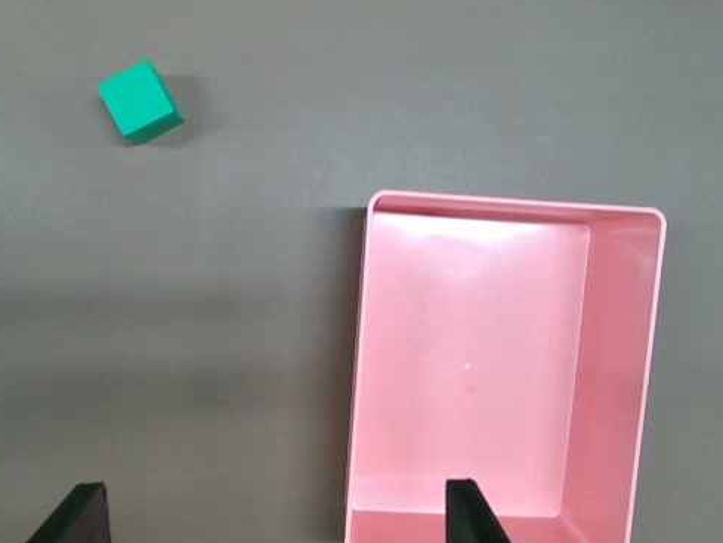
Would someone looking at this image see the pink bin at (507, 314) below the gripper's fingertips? No.
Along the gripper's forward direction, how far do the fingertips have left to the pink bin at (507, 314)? The remaining forward travel before the fingers are even with the pink bin at (507, 314) is 38.8 cm.
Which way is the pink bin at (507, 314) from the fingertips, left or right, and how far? Measured left/right from the fingertips, the pink bin at (507, 314) sits 20.1 cm right.
